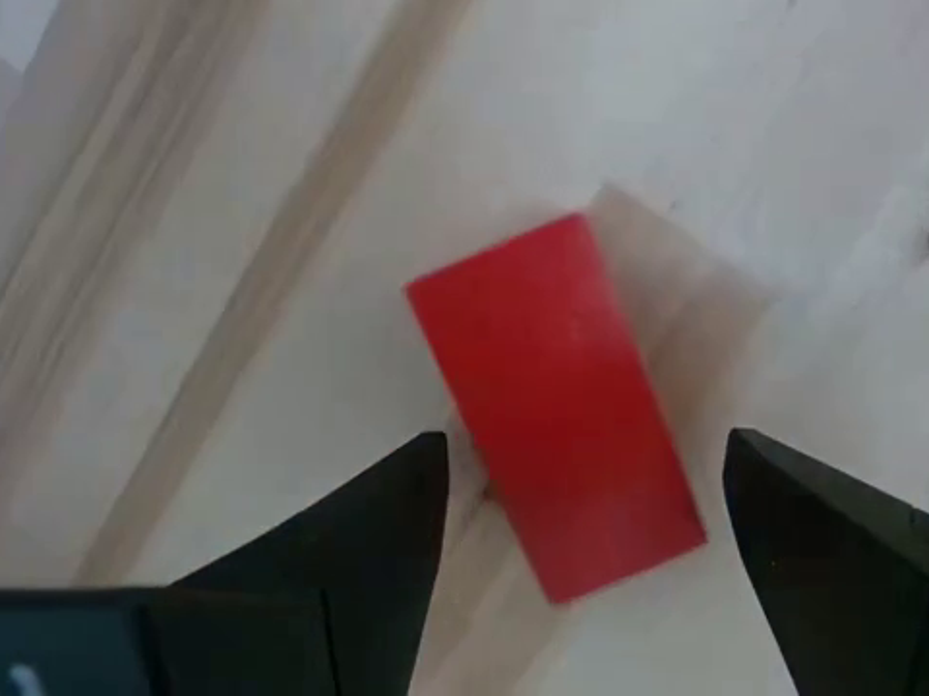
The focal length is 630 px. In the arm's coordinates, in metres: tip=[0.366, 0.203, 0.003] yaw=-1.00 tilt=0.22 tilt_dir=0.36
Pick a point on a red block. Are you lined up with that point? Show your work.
Red block: at (556, 405)
Spot straight below the gripper: (590, 459)
Error right in the image ≈ -0.008 m
Error up in the image ≈ 0.012 m
Image right, in the arm's axes = (cos(yaw), sin(yaw)) = (cos(-1.00), sin(-1.00)) = (0.540, -0.841)
Image up, in the arm's axes = (-sin(yaw), cos(yaw)) = (0.841, 0.540)
Move = error right × image right + error up × image up = -0.008 × (0.540, -0.841) + 0.012 × (0.841, 0.540) = (0.006, 0.013) m
Target = tip + move = (0.366, 0.203) + (0.006, 0.013) = (0.372, 0.216) m
Distance to move = √(0.006² + 0.013²) = 0.014 m
Lined up (within 0.02 m)? 0.014 < 0.02, so yes
